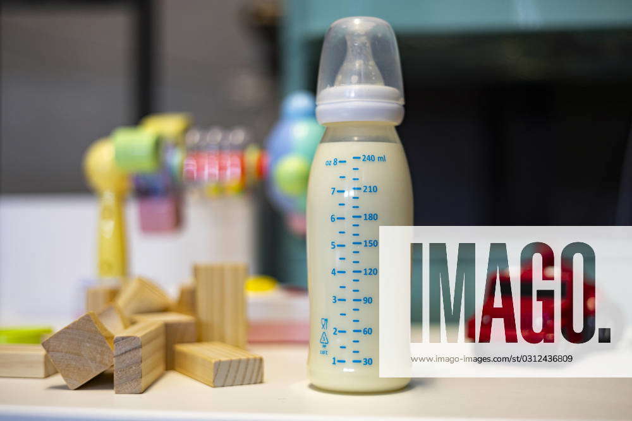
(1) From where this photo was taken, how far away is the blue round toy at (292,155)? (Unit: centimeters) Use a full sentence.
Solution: Looking through the camera, the blue round toy at (292,155) is about 79 centimeters away.
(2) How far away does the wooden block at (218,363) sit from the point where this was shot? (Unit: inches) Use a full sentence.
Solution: From where the picture was taken, the wooden block at (218,363) is about 22 inches away.
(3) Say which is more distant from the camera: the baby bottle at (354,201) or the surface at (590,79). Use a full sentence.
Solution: Ranking the baby bottle at (354,201) and the surface at (590,79) by depth, the farther comes out as the surface at (590,79).
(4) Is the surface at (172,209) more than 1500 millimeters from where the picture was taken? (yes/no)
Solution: no
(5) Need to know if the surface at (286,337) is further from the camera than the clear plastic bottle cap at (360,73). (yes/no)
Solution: yes
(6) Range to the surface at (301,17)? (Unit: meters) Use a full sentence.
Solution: The surface at (301,17) sits 0.90 meters from the camera.
